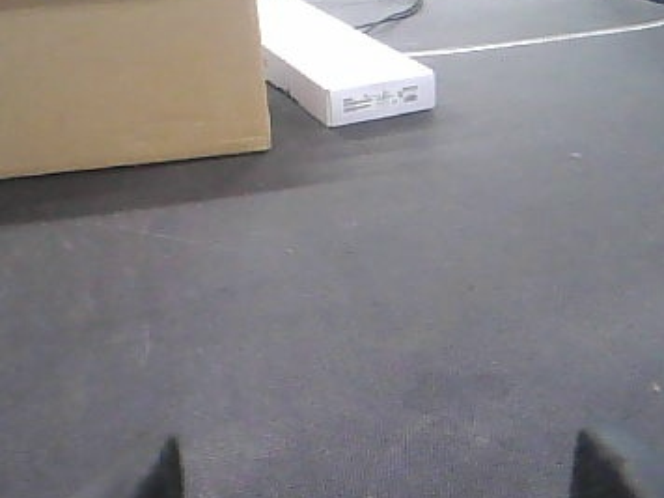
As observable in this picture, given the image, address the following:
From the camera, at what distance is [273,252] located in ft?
2.515

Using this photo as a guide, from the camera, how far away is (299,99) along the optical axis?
3.725ft

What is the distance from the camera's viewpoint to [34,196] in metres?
0.914

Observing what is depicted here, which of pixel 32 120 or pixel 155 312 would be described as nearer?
pixel 155 312

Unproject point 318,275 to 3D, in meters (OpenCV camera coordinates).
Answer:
(-0.010, 0.021, 0.724)

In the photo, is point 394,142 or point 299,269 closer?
point 299,269

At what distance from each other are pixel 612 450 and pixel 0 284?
70.5 cm

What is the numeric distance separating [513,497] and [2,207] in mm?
606

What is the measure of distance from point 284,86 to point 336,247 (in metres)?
0.461

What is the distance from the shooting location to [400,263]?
731 mm

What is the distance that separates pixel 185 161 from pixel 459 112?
327mm

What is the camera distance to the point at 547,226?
77.6 cm

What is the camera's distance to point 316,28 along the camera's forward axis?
50.63 inches

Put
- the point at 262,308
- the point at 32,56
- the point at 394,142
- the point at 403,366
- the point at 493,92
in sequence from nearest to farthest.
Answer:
the point at 403,366 → the point at 262,308 → the point at 32,56 → the point at 394,142 → the point at 493,92

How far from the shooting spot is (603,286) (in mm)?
673

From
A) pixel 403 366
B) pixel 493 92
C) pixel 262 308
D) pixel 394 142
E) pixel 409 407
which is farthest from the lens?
pixel 493 92

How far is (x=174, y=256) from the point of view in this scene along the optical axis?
2.534ft

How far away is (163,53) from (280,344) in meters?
0.410

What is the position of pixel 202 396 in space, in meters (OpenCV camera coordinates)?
(-0.080, 0.092, 0.580)

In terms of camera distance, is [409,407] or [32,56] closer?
[409,407]

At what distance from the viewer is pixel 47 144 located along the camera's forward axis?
0.943 meters

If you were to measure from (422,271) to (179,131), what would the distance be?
14.34 inches

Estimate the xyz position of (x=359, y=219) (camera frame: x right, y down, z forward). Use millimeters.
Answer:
(25, -26, 816)
